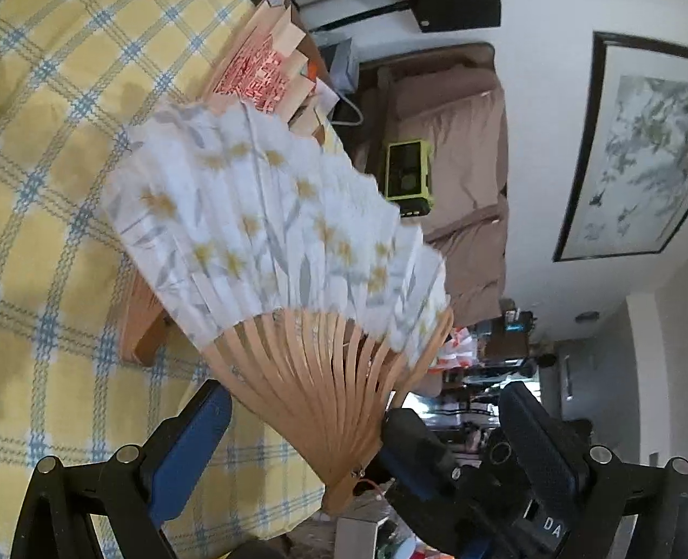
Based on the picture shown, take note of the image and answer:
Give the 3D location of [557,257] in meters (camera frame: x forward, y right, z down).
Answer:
(1.906, 1.422, -0.159)

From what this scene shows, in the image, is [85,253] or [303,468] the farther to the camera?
[303,468]

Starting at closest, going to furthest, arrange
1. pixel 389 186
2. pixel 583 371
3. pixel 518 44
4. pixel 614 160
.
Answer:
pixel 389 186 < pixel 518 44 < pixel 614 160 < pixel 583 371

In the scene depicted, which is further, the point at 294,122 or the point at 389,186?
the point at 389,186

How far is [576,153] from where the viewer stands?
1.126 metres

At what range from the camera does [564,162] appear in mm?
1185

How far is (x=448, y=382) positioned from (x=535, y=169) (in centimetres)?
157.0

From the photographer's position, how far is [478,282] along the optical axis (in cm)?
166.5

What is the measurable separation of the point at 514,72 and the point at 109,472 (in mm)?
1268

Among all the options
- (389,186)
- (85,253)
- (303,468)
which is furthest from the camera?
(389,186)

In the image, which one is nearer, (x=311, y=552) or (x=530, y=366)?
(x=311, y=552)

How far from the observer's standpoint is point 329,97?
68.5 cm

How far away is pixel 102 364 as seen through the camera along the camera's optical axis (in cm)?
10.5

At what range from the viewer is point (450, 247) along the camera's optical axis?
4.539ft

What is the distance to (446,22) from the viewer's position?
0.634 metres

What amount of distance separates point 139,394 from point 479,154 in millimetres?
1021

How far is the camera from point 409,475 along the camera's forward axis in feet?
0.366

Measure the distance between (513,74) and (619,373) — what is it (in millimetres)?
3260

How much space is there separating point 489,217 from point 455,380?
133.9 centimetres

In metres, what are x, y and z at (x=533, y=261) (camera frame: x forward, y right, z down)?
(1.990, 1.272, -0.132)

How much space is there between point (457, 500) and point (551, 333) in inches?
164.77

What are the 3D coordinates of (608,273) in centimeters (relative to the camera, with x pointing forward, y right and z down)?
(200.4, 205.4, -6.4)

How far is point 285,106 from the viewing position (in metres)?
0.224
